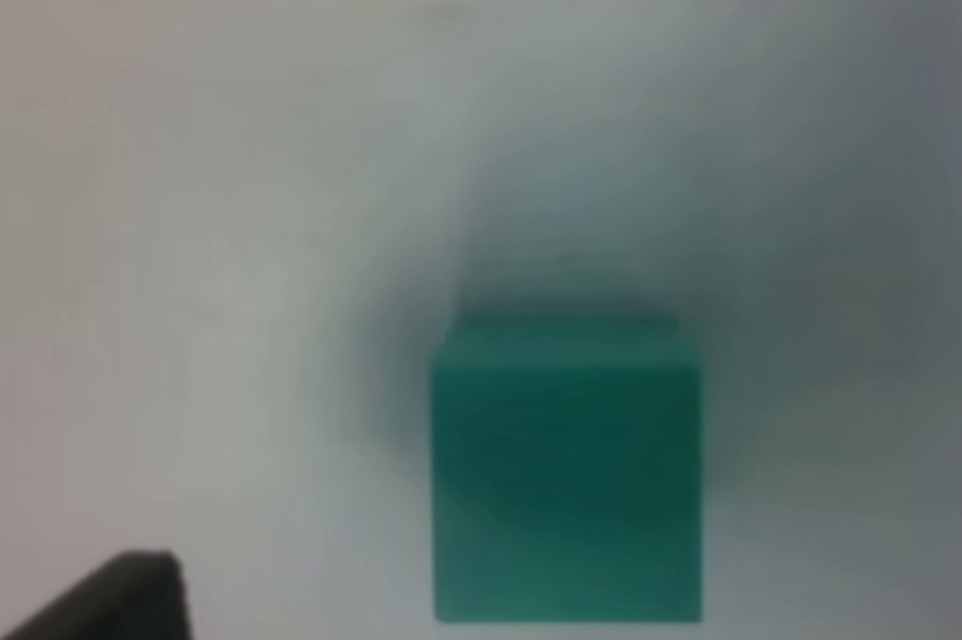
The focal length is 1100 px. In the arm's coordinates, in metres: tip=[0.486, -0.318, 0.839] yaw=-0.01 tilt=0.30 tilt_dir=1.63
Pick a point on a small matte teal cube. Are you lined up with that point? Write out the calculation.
Small matte teal cube: at (566, 479)
Where the gripper would land: (581, 511)
Offset right in the picture ≈ -0.002 m
Offset up in the picture ≈ 0.005 m
Picture right, in the arm's axes = (cos(yaw), sin(yaw)) = (cos(-0.01), sin(-0.01)) = (1.000, -0.010)
Picture up, in the arm's axes = (-sin(yaw), cos(yaw)) = (0.010, 1.000)
Move = offset right × picture right + offset up × picture up = -0.002 × (1.000, -0.010) + 0.005 × (0.010, 1.000) = (-0.002, 0.005) m
Goal = tip + move = (0.486, -0.318) + (-0.002, 0.005) = (0.484, -0.313) m
Distance to move = √((-0.002)² + 0.005²) = 0.005 m
Lined up (within 0.02 m)? 0.005 < 0.02, so yes
